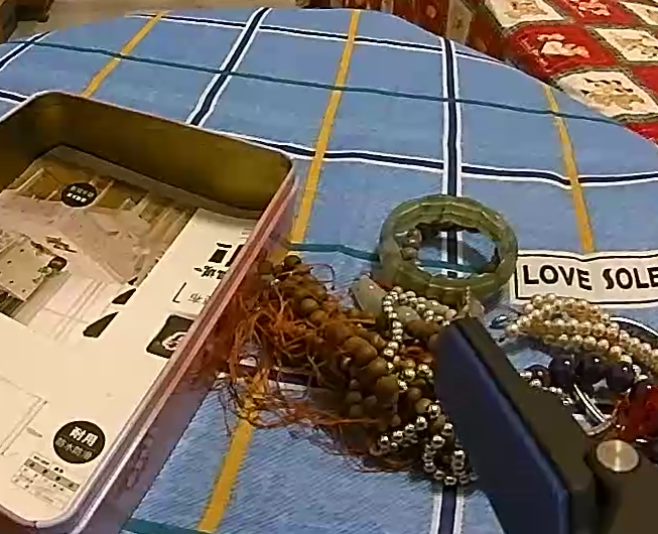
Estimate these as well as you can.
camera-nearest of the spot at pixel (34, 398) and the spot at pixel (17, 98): The spot at pixel (34, 398)
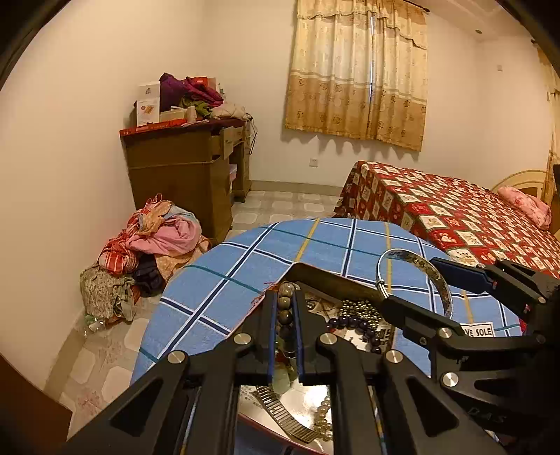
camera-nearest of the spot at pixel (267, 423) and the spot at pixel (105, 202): The spot at pixel (267, 423)
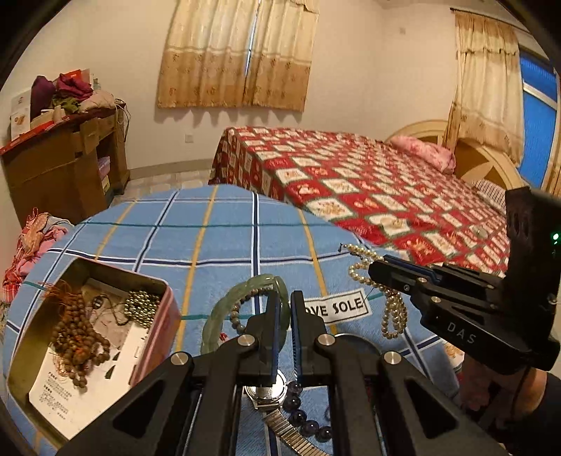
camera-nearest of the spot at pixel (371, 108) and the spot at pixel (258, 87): The spot at pixel (258, 87)
